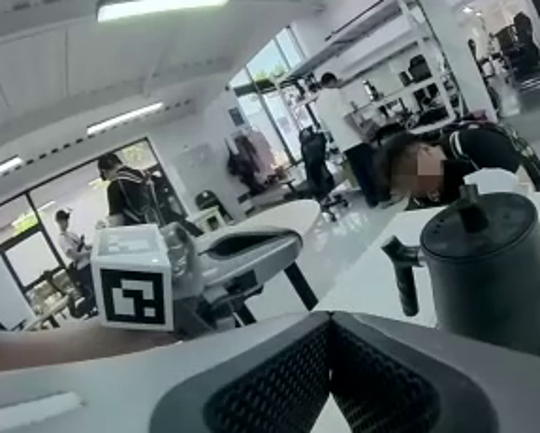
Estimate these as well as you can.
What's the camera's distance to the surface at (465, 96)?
226 centimetres.
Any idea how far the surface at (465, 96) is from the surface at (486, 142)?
197 centimetres.
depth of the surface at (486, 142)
90 centimetres.
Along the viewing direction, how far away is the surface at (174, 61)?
362 centimetres.
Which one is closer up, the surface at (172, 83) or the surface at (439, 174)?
The surface at (439, 174).
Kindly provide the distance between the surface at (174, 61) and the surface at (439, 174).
390 centimetres.
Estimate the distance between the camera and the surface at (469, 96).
224 centimetres.
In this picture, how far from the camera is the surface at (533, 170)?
97 centimetres.
